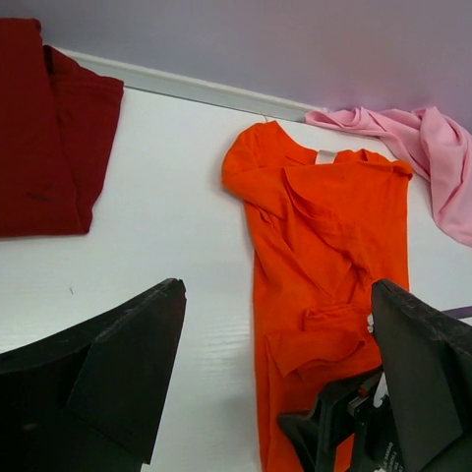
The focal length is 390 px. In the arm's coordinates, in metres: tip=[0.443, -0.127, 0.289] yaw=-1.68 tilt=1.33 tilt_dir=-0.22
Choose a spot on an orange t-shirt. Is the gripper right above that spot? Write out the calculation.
Orange t-shirt: pixel (326, 223)
Spot straight below the gripper: (173, 361)
Error right in the image ≈ 0.163 m
Error up in the image ≈ 0.171 m
Image right, in the arm's axes = (cos(yaw), sin(yaw)) = (cos(-1.68), sin(-1.68)) = (-0.109, -0.994)
Image up, in the arm's axes = (-sin(yaw), cos(yaw)) = (0.994, -0.109)
Move = error right · image right + error up · image up = 0.163 · (-0.109, -0.994) + 0.171 · (0.994, -0.109) = (0.152, -0.181) m
Target = tip + move = (0.443, -0.127) + (0.152, -0.181) = (0.595, -0.308) m
Distance to move = √(0.152² + (-0.181)²) = 0.236 m
Lined up (within 0.02 m)? 0.236 ≥ 0.02, so no
